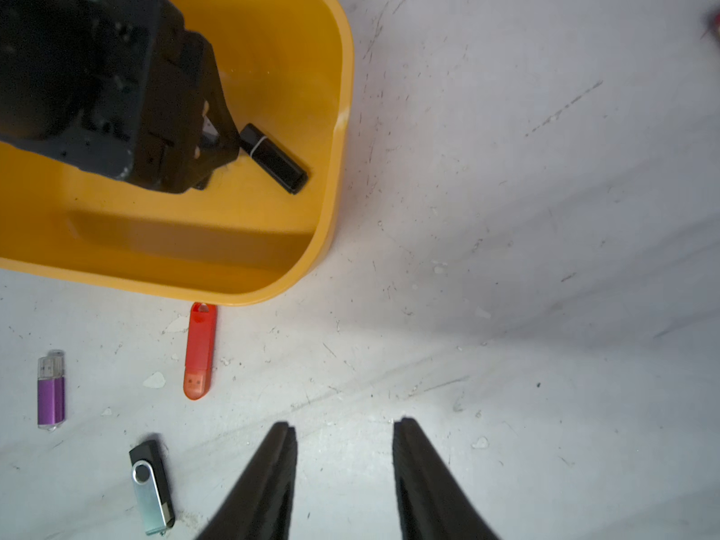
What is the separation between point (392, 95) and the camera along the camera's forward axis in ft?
0.690

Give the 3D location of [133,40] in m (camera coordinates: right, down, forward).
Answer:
(-0.084, -0.080, 0.106)

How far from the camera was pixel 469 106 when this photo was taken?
0.204 metres

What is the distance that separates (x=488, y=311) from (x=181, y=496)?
0.797 ft

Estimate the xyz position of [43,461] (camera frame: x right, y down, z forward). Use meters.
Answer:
(-0.248, 0.140, 0.223)

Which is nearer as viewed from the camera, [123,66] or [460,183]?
[123,66]

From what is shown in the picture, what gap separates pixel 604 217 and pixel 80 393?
0.386 meters

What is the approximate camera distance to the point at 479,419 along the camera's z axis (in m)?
0.193

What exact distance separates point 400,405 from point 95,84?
213mm

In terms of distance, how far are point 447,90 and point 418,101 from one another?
0.020 m

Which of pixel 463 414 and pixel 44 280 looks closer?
pixel 463 414

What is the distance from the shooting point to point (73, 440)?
0.727 feet

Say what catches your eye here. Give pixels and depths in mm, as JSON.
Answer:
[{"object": "black-and-silver swivel drive", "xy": [150, 483], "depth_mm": 202}, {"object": "purple drive", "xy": [51, 390], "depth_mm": 218}, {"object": "orange-red drive", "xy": [198, 350], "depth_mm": 206}]

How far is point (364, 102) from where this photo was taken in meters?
0.212

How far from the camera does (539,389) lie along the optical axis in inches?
7.50

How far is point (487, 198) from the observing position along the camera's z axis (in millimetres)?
200

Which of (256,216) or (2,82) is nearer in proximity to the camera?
(2,82)

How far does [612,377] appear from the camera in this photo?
0.187 metres
